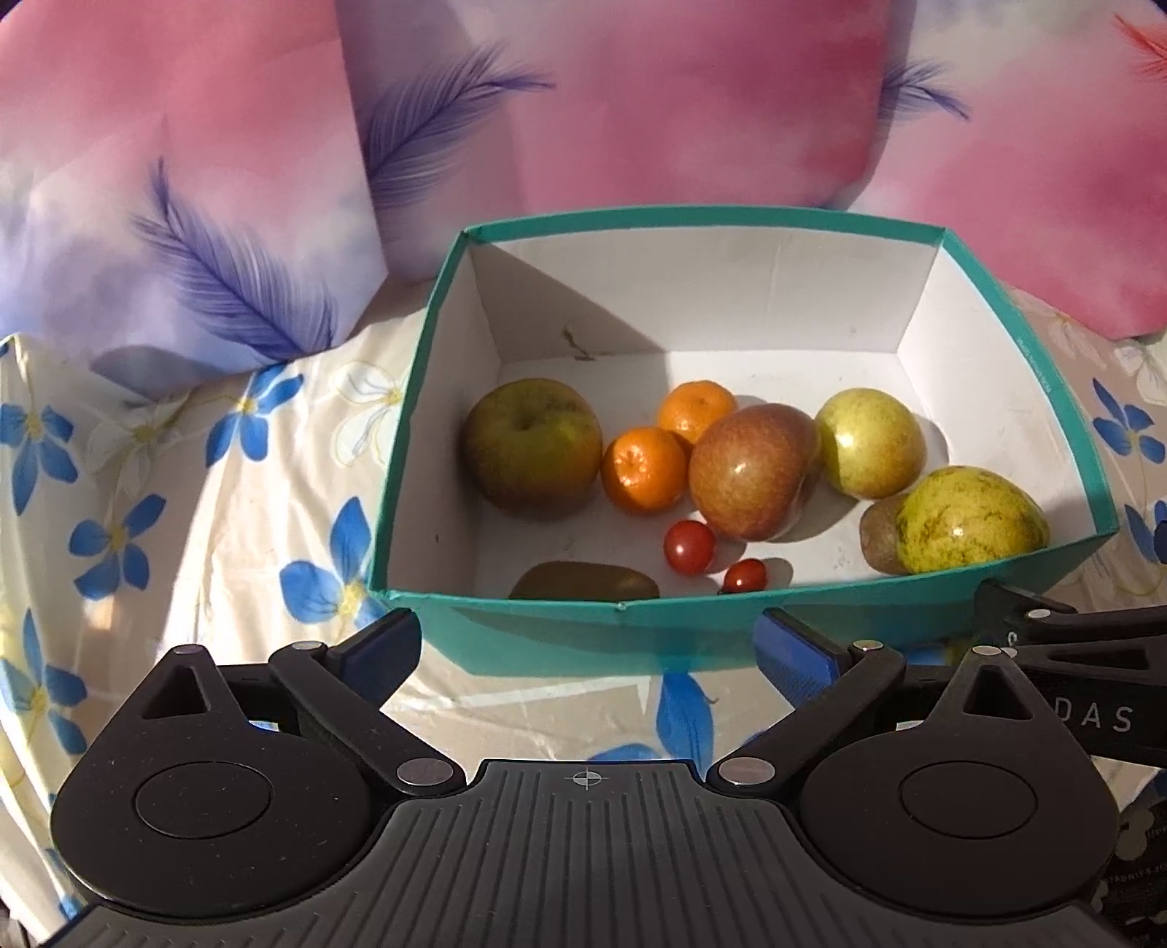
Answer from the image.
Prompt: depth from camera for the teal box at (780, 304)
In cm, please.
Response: Roughly 30.5 centimeters.

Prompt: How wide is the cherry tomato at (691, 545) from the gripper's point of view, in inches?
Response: Roughly 0.9 inches.

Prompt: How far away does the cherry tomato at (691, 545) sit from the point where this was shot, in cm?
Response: Roughly 25.0 centimeters.

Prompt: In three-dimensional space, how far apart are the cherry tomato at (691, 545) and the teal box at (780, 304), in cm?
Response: Roughly 16.3 centimeters.

